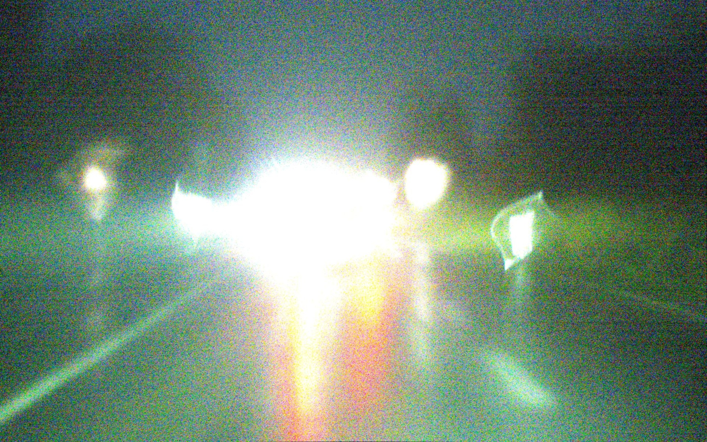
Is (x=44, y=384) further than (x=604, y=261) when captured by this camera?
No

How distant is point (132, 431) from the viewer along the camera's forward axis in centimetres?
818

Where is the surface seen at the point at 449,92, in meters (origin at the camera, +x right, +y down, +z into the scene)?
(4.22, -5.29, 54.18)

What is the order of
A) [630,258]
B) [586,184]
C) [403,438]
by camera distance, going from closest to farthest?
[403,438], [630,258], [586,184]

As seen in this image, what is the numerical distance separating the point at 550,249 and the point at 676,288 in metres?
10.4

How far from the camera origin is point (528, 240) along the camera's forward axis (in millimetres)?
34861

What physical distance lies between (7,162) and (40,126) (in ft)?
7.08

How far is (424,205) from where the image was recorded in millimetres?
54438

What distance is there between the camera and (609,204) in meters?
42.0

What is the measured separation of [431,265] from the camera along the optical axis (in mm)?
54487

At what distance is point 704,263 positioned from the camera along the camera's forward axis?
97.2 feet

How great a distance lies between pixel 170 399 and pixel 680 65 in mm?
28739

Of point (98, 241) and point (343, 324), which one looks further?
point (98, 241)

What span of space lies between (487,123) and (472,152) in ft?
4.48

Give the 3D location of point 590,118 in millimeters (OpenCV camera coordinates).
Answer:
(8531, -3475, 44962)

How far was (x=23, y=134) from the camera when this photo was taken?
54.5 meters

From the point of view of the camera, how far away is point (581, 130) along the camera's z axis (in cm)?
4482

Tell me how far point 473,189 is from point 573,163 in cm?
969

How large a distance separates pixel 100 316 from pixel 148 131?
8166 mm

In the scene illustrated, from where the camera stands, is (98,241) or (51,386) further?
(98,241)

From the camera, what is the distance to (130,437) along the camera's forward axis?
8029mm

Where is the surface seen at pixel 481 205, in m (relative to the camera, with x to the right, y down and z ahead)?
(5.60, -0.46, 54.25)

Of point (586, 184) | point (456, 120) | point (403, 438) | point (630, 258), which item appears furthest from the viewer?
point (456, 120)
